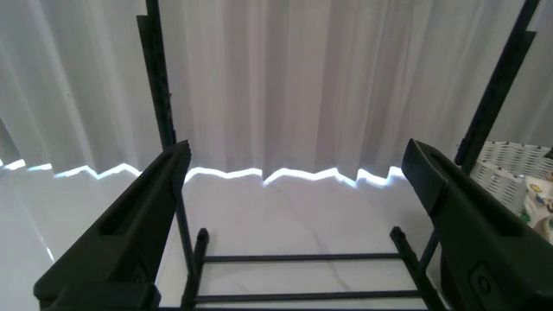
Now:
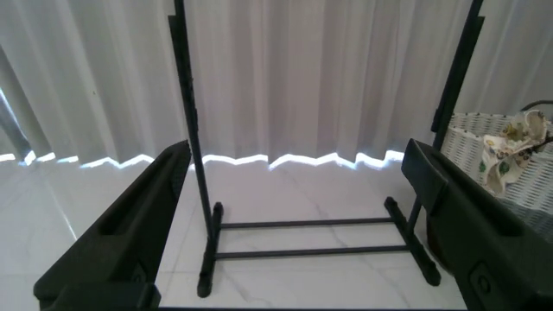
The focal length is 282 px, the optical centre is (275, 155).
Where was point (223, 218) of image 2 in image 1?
[208, 249]
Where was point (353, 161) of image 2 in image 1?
[354, 179]
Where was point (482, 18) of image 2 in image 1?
[533, 33]
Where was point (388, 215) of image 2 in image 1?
[395, 250]
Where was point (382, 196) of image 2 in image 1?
[387, 224]
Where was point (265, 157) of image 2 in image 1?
[259, 171]
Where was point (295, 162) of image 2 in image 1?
[291, 177]
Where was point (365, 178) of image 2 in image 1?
[367, 199]
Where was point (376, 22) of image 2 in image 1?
[388, 28]
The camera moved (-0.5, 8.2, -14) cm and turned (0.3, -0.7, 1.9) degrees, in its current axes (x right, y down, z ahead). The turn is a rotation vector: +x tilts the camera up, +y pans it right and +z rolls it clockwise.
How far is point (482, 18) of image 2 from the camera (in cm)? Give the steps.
In image 1: (533, 33)
Lens distortion: small
Without the rotation = (533, 33) rotated by (-0.3, 0.7, -1.9) degrees = (535, 25)
Disparity in x = 535 − 482 = 53 px
Pixels from centre = 535 − 275 = 260 px
Depth = (focal length × move right − pixels from centre × move ahead) ÷ disparity = (282 × (-0.5) − 260 × (-14)) ÷ 53 = (-141 − (-3640)) ÷ 53 = 3499 ÷ 53 = 66.0 cm
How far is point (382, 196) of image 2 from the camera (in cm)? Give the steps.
In image 1: (387, 224)
Lens distortion: small
Without the rotation = (387, 224) rotated by (-0.3, 0.7, -1.9) degrees = (393, 222)
Disparity in y = 222 − 196 = 26 px
Pixels from centre = 222 − 155 = 67 px
Depth = (focal length × move down − pixels from centre × move ahead) ÷ disparity = (282 × 8.2 − 67 × (-14)) ÷ 26 = (2312.4 − (-938)) ÷ 26 = 3250.4 ÷ 26 = 125.0 cm
